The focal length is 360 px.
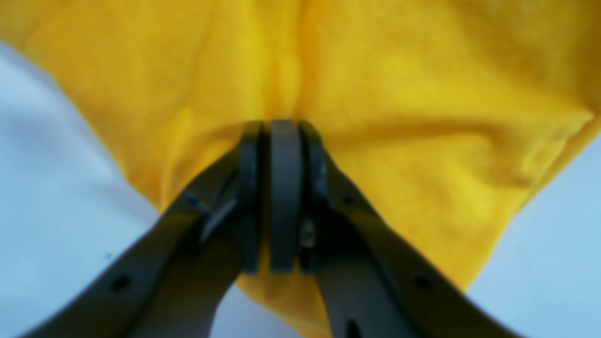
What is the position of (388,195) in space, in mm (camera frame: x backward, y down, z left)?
(-123, 9, -29)

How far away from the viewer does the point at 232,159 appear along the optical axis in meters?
0.097

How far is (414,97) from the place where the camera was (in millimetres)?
120

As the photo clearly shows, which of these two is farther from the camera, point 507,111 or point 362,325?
point 507,111

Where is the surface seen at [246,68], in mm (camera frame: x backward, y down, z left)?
(-117, -33, 18)

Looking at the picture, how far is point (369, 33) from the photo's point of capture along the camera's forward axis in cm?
12.0

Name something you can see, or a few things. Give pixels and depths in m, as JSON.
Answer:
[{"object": "fabric", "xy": [407, 45], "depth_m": 0.122}]

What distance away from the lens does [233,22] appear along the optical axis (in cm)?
11.6

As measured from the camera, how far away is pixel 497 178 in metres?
0.125

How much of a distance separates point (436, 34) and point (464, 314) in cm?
9.7

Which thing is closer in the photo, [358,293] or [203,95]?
[358,293]

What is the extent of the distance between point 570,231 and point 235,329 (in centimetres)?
13.1

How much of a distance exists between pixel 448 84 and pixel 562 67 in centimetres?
3.9

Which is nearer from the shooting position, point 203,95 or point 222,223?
point 222,223

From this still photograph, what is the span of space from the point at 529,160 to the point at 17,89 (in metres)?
0.180

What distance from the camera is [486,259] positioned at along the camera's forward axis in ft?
0.422

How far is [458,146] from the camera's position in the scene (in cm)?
12.4

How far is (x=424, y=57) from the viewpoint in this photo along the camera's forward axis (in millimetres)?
123
